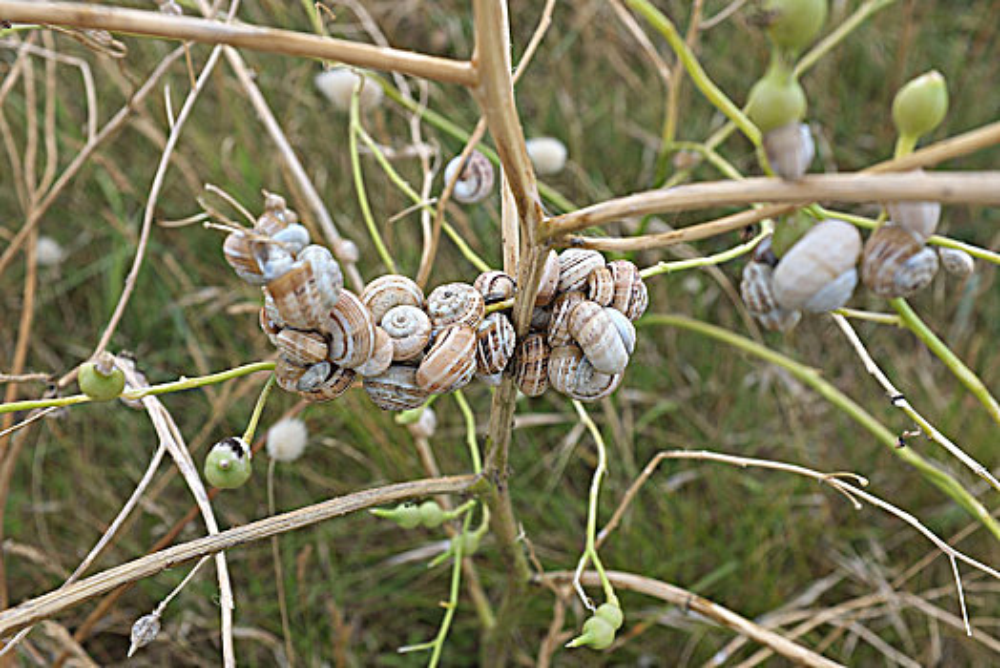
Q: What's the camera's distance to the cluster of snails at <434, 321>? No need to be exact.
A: about 29 cm
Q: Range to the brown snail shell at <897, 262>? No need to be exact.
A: about 24 cm
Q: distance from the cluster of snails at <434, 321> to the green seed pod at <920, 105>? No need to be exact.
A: about 10 cm
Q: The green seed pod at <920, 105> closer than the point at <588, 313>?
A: yes
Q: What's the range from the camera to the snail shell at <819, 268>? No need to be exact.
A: about 24 cm
